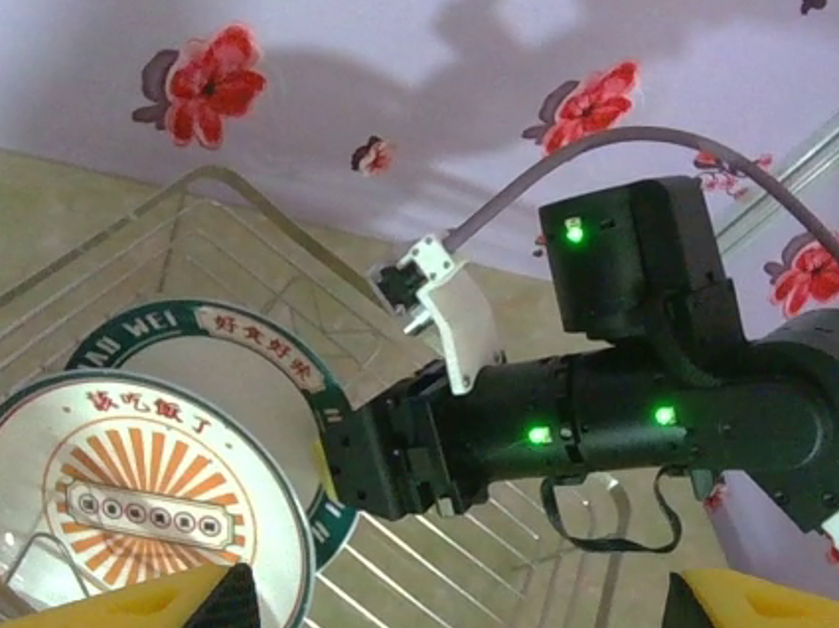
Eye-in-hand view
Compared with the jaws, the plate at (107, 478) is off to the left.
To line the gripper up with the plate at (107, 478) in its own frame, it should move 0.175 meters left and 0.184 meters down.
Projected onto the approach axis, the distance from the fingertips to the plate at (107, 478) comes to 0.221 meters.
